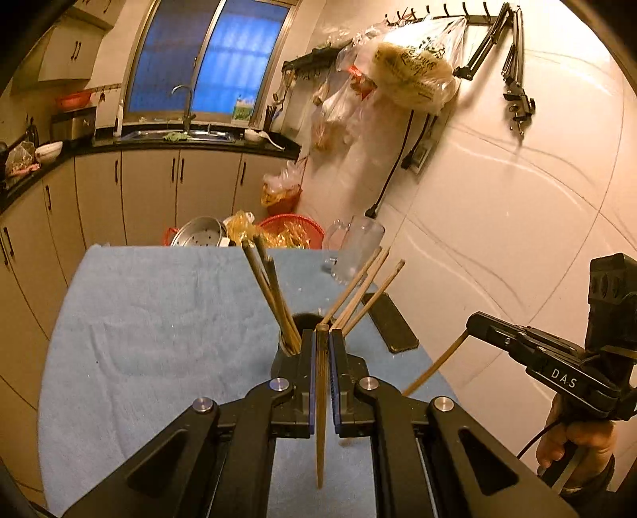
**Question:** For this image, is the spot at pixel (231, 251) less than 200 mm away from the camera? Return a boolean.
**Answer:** False

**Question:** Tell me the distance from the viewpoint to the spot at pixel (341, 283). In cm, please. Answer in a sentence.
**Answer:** From the lens, the spot at pixel (341, 283) is about 56.2 cm away.

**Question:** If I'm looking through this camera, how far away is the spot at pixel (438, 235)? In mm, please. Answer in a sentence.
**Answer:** In this image, the depth of the spot at pixel (438, 235) is roughly 559 mm.

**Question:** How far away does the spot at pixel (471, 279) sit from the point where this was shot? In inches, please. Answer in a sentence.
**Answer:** The distance between the lens and the spot at pixel (471, 279) is 18.7 in.

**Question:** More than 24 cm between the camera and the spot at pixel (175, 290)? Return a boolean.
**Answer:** True

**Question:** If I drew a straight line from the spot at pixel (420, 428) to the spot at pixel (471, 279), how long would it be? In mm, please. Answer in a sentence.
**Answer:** The vector from the spot at pixel (420, 428) to the spot at pixel (471, 279) has a length of 518 mm.

